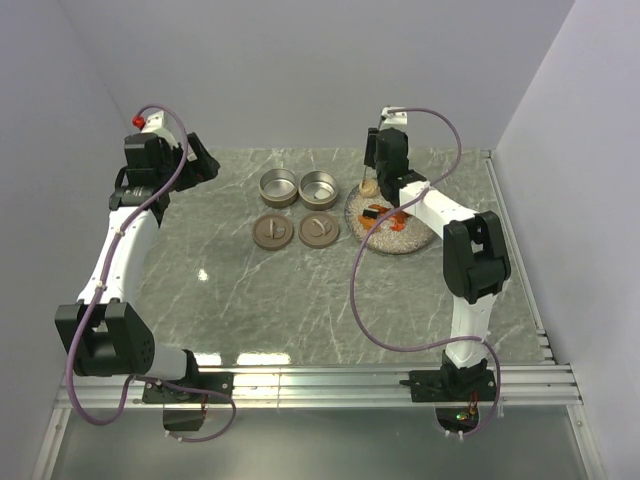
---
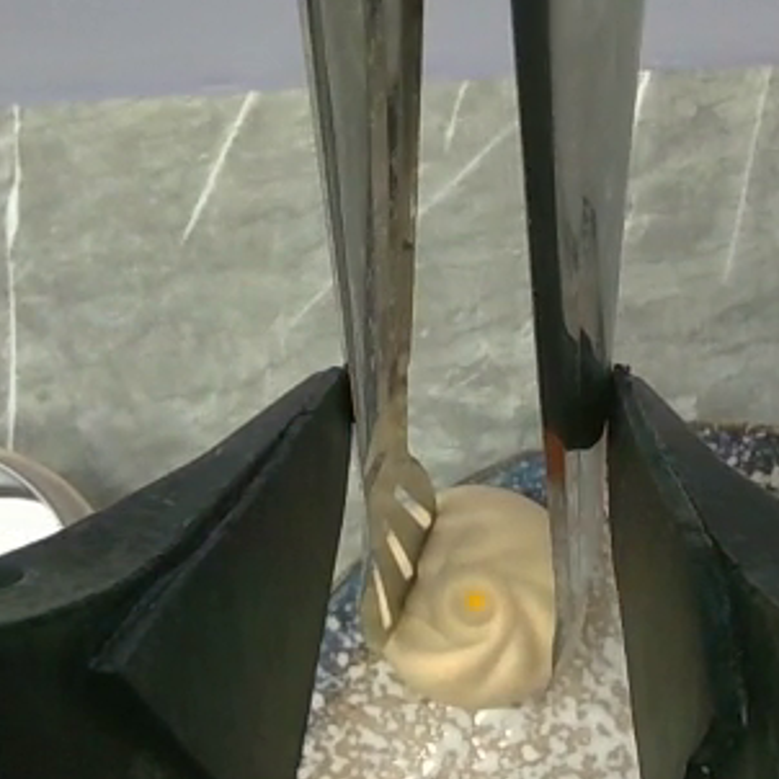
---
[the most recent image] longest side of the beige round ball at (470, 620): 5.7 cm
